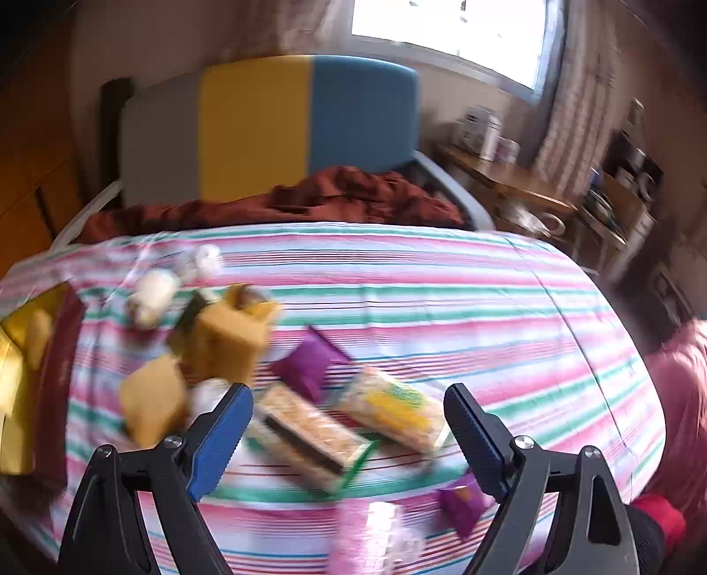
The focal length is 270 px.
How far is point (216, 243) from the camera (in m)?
0.378
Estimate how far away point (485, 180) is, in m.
0.732
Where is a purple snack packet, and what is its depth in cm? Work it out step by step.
Location: (303, 370)
Opposite edges: (291, 388), (329, 341)
Size in the image = √((329 − 291)² + (388 − 341)²) = 60 px
Real size ≈ 5.4 cm
Distance from the camera = focal length × real size / size in the image = 270 × 5.4 / 60 = 24.3 cm
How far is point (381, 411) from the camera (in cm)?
21.2
